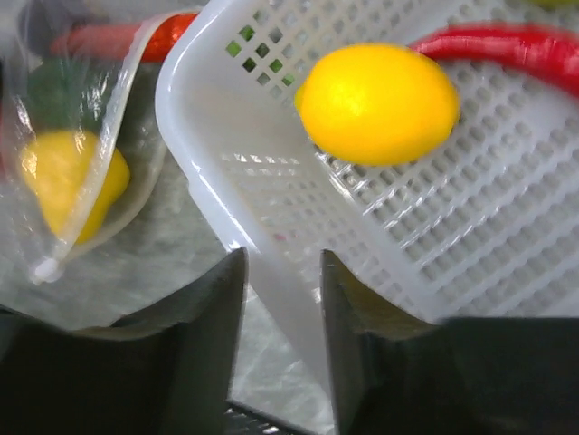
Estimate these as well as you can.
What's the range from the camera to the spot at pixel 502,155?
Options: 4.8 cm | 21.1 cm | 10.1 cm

21.1 cm

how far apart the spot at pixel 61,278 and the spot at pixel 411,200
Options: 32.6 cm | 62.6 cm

32.6 cm

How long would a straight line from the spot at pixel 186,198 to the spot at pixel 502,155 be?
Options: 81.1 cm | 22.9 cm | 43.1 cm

22.9 cm

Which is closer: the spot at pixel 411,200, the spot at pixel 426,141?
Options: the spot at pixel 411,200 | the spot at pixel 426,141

the spot at pixel 426,141

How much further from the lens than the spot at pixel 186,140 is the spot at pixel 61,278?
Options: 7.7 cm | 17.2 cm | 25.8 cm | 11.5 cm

17.2 cm

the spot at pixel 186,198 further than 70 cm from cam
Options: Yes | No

No

